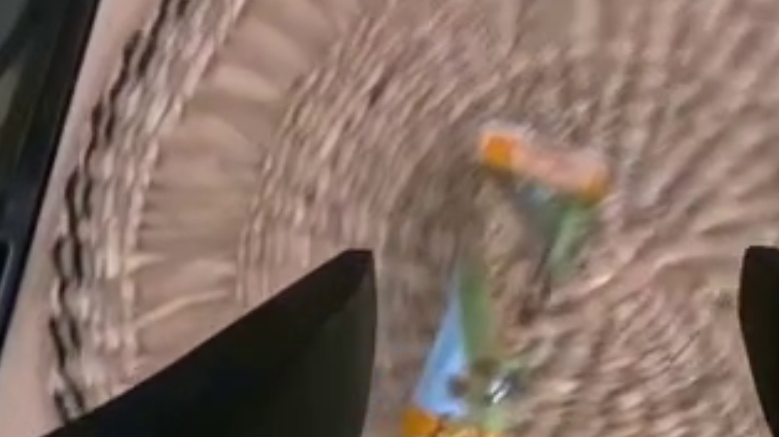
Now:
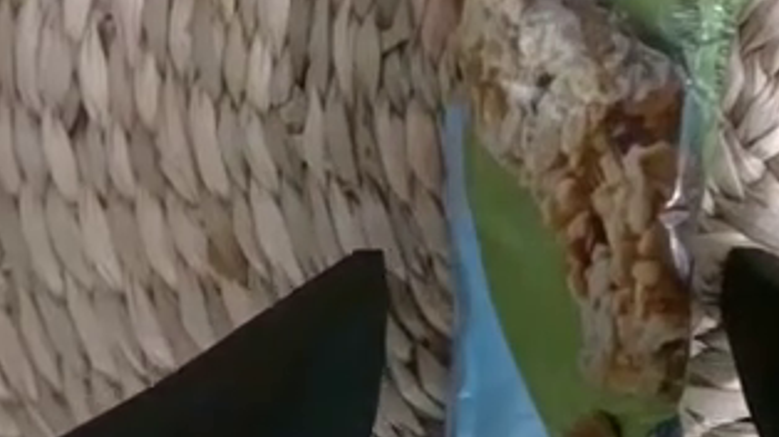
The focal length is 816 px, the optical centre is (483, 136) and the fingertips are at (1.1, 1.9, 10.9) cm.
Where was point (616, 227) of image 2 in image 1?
[517, 287]
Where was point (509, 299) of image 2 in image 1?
[469, 307]
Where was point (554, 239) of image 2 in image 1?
[487, 289]
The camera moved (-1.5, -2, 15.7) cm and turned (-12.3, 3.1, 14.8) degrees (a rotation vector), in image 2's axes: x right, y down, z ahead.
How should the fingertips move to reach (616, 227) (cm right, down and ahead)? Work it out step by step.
Same point in image 1: (517, 287)
Lens distortion: small
With the camera's turn undone = (517, 287) rotated by (12.3, -3.1, -14.8) degrees = (487, 104)
Shift in x = 487 − 616 = -129 px
Pixels from centre = 487 − 483 = 4 px
Depth = (focal length × move right − pixels from centre × move ahead) / shift = (816 × (-1.5) − 4 × 15.7) / (-129) = (-1224 − 62.8) / (-129) = -1286.8 / (-129) = 10.0 cm
Right of the camera = (x − centre x) × depth / focal length = (616 − 483) × 10.0 / 816 = 1.6 cm
Down from the camera = (y − centre y) × depth / focal length = (227 − 136) × 10.0 / 816 = 1.1 cm
From the fingertips = (right, down, depth) − fingertips = (1.6, 1.1, 10.0) − (1.1, 1.9, 10.9) = (0.5, -0.8, -0.9) cm
Would the fingertips close on that exact spot? maybe
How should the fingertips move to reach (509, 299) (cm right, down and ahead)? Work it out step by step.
Same point in image 1: (469, 307)
Lens distortion: small
With the camera's turn undone = (469, 307) rotated by (12.3, -3.1, -14.8) degrees = (447, 135)
Shift in y = 135 − 299 = -164 px
Pixels from centre = 135 − 136 = -1 px
Depth = (focal length × move down − pixels from centre × move ahead) / shift = (816 × (-2) − (-1) × 15.7) / (-164) = (-1632 − (-15.7)) / (-164) = -1616.3 / (-164) = 9.9 cm
Right of the camera = (x − centre x) × depth / focal length = (509 − 483) × 9.9 / 816 = 0.3 cm
Down from the camera = (y − centre y) × depth / focal length = (299 − 136) × 9.9 / 816 = 2.0 cm
From the fingertips = (right, down, depth) − fingertips = (0.3, 2.0, 9.9) − (1.1, 1.9, 10.9) = (-0.8, 0.1, -1.0) cm
Would the fingertips close on that exact spot? yes
